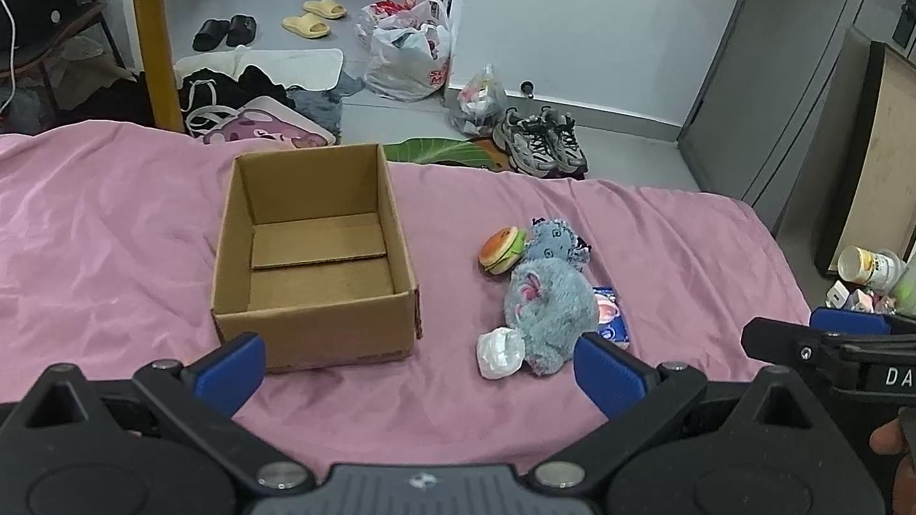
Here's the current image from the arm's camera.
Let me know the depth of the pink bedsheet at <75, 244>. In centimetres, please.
Maybe 44.9 centimetres.
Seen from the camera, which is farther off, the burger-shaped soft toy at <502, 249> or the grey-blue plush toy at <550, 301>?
The farther one is the burger-shaped soft toy.
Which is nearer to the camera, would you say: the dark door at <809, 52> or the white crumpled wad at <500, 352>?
the white crumpled wad
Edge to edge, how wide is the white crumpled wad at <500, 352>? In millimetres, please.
Something like 42 millimetres.
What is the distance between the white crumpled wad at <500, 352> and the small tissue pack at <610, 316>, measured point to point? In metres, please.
Just about 0.139 metres.
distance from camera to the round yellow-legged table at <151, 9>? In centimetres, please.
I'd say 84.4 centimetres.
